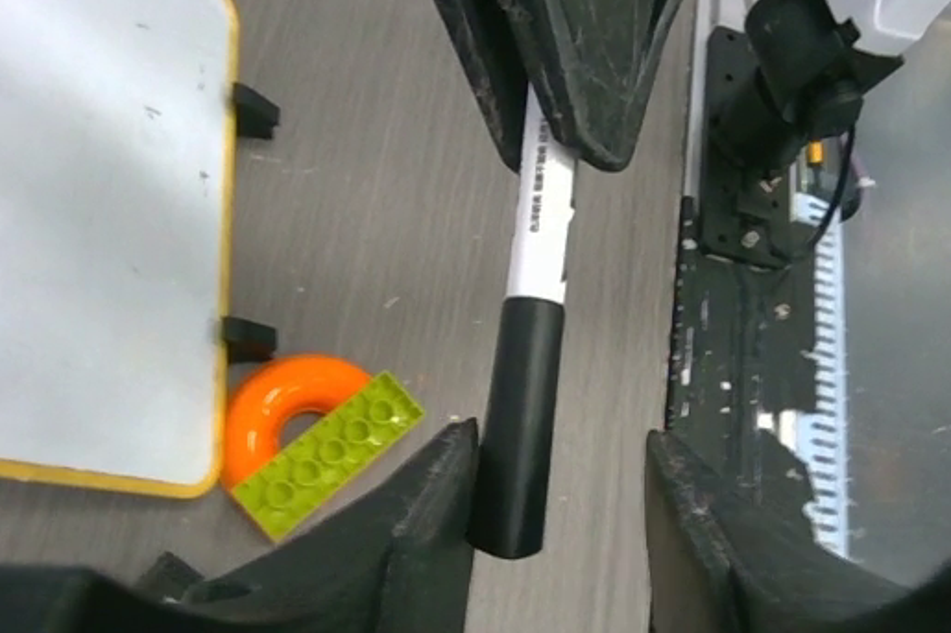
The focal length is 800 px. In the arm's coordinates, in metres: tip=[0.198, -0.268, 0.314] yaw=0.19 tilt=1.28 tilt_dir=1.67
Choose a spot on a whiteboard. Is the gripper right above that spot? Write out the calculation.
Whiteboard: pixel (15, 30)
Going straight down, the gripper lands at: (397, 594)
Gap right in the image ≈ -0.187 m
Gap up in the image ≈ 0.206 m
Image right, in the arm's axes = (cos(yaw), sin(yaw)) = (cos(0.19), sin(0.19)) = (0.982, 0.189)
Image up, in the arm's axes = (-sin(yaw), cos(yaw)) = (-0.189, 0.982)
Move = gap right × image right + gap up × image up = -0.187 × (0.982, 0.189) + 0.206 × (-0.189, 0.982) = (-0.223, 0.167) m
Target = tip + move = (0.198, -0.268) + (-0.223, 0.167) = (-0.025, -0.101) m
Length of the move = √((-0.223)² + 0.167²) = 0.279 m
Lined up (within 0.02 m)? 0.279 ≥ 0.02, so no
